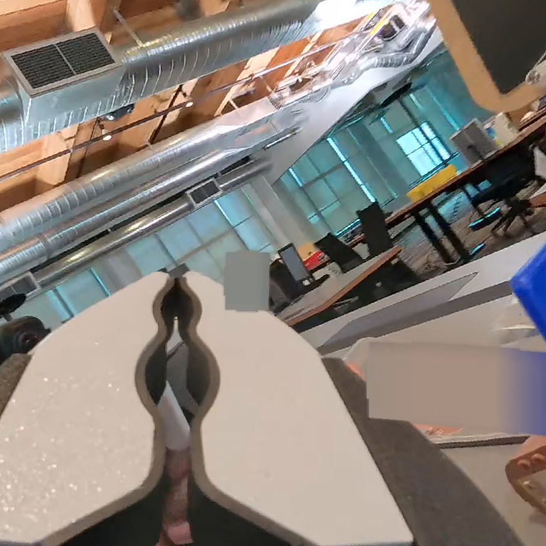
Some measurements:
The distance between the camera and pixel (2, 494) comes out to 6.0 cm.
The distance between the camera and pixel (23, 382) comes out to 7.9 cm.
The distance between the camera and pixel (286, 381) comes out to 9.0 cm.
The distance between the camera and pixel (244, 536) comes out to 6.6 cm.
